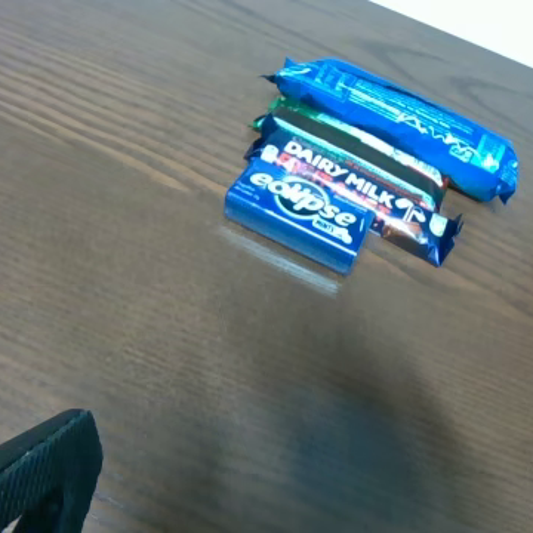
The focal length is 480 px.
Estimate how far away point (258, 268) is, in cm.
25.9
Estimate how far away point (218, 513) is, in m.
0.185
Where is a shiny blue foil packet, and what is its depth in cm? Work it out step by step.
Pixel: (419, 126)
Opposite edges: (388, 141), (412, 94)
Size in the image = √((412 − 388)² + (141 − 94)²) = 53 px
True size ≈ 3.7 cm
Distance = focal length × true size ÷ size in the image = 480 × 3.7 ÷ 53 = 33.5 cm
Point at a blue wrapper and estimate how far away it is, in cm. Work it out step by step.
Pixel: (285, 206)
Opposite edges: (235, 182), (362, 244)
Size in the image = √((362 − 235)² + (244 − 182)²) = 141 px
True size ≈ 7.7 cm
Distance = focal length × true size ÷ size in the image = 480 × 7.7 ÷ 141 = 26.2 cm
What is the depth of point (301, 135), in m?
0.307
